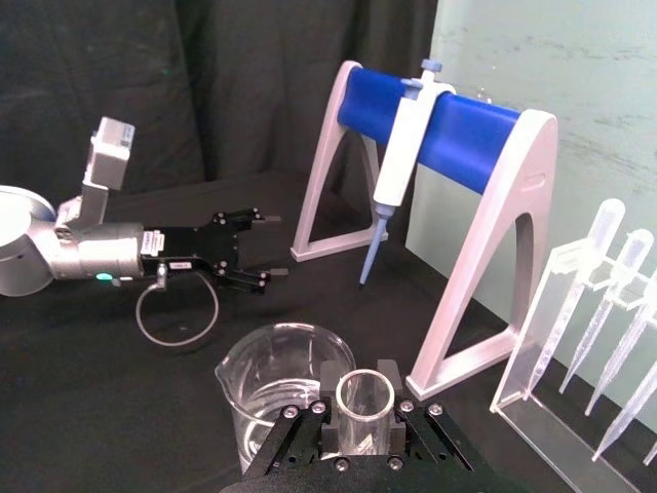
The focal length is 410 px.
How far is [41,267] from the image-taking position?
38.9cm

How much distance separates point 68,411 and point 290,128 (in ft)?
2.17

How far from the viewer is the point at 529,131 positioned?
29.5cm

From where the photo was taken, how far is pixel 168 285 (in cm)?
54.6

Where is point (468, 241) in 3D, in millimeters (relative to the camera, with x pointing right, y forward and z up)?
(121, 346, 5)

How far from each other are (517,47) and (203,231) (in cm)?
62.7

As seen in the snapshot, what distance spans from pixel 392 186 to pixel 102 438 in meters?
0.36

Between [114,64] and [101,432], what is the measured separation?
580 millimetres

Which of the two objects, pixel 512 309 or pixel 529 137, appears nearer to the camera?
pixel 529 137

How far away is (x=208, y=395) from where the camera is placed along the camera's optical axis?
1.321 ft

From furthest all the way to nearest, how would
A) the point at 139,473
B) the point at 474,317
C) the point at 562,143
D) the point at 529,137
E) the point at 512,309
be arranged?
the point at 562,143
the point at 474,317
the point at 512,309
the point at 139,473
the point at 529,137

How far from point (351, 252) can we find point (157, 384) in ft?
1.11

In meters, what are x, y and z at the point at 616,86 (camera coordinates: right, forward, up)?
(0.422, 0.586, 0.235)

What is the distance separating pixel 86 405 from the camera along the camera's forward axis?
387 mm

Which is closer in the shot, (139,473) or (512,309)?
(139,473)

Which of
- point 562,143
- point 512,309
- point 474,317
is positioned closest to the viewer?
point 512,309

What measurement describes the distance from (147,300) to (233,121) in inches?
17.44

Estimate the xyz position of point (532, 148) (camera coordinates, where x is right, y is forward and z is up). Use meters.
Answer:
(0.152, 0.298, 0.073)

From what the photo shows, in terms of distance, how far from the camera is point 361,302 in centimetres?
54.0

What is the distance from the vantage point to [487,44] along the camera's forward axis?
29.46 inches

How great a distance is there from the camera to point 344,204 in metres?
0.78

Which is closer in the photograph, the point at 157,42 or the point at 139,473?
the point at 139,473

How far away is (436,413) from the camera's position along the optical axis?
137 millimetres
